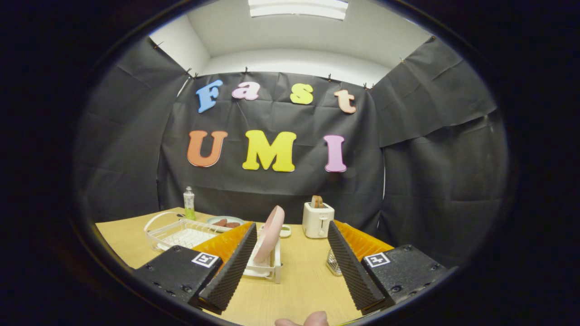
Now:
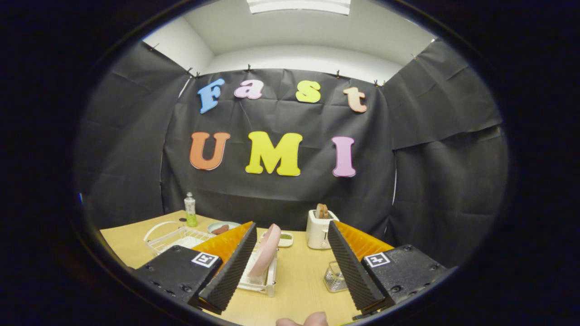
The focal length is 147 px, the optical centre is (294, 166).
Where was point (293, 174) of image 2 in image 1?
[288, 170]
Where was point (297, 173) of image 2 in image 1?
[291, 169]
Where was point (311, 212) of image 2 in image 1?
[306, 204]
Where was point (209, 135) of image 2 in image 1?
[206, 133]
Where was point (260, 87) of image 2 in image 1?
[256, 88]
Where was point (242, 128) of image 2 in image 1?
[239, 127]
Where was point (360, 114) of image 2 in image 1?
[350, 114]
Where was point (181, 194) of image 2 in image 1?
[177, 191]
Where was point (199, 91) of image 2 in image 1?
[197, 91]
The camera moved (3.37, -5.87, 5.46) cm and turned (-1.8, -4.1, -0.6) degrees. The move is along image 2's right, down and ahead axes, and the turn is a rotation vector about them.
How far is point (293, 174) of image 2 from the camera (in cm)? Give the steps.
In image 1: (288, 170)
Lens distortion: small
With the camera's turn undone = (288, 170) rotated by (1.8, 4.1, 0.6) degrees = (299, 165)
Disparity in y = 165 - 174 = -9 px, too small to triangulate
Estimated depth: about 91.3 cm
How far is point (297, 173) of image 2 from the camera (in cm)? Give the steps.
In image 1: (291, 169)
Lens distortion: small
With the camera's turn undone = (291, 169) rotated by (1.8, 4.1, 0.6) degrees = (302, 164)
Disparity in y = 164 - 173 = -9 px, too small to triangulate
Estimated depth: about 91.6 cm
